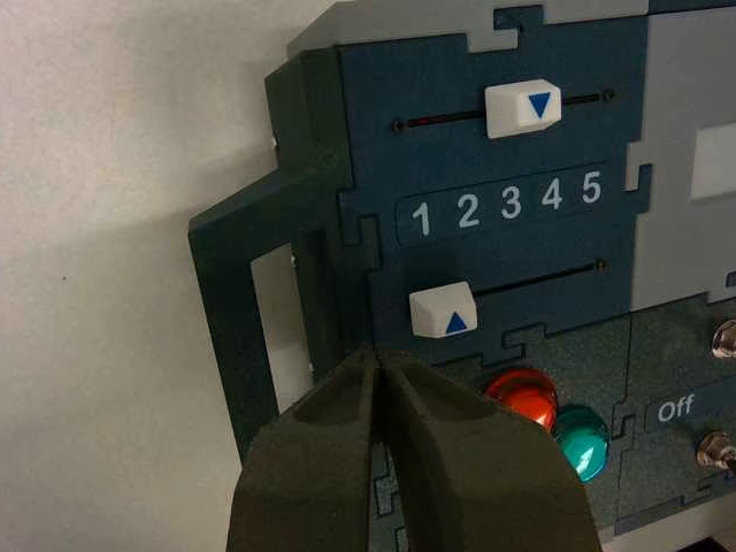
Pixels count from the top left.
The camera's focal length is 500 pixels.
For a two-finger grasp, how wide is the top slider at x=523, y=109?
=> 1.4 centimeters
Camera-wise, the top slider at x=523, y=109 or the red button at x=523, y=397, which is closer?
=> the top slider
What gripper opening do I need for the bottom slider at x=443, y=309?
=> 2.0 centimeters
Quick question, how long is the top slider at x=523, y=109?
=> 2.0 centimeters
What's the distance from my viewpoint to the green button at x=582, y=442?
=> 18.2 centimeters
